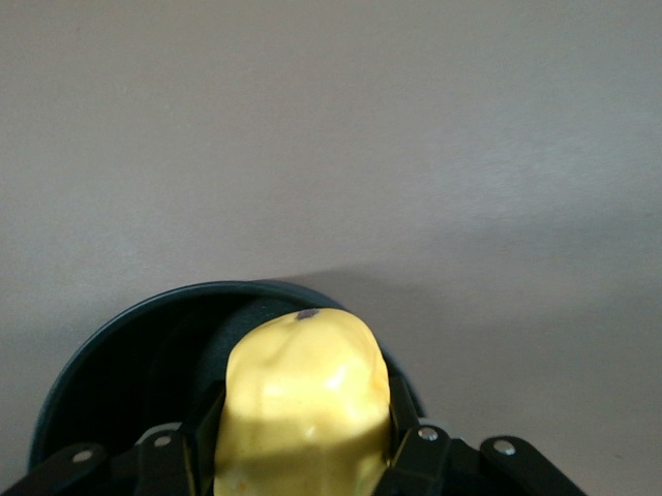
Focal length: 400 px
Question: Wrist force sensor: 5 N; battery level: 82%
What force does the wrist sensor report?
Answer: The wrist force sensor reports 5 N.

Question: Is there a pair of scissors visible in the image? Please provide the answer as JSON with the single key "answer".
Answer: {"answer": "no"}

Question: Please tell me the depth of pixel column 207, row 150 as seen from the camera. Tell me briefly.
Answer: Somewhere near 249mm.

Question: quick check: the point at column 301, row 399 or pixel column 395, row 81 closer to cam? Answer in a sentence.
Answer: It's the point at column 301, row 399.

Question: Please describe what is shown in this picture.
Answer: A glossy, rounded yellow object with a dark spot at its tip is positioned between the black fingers of a gripper, in front of a dark round container on a plain greyish surface.

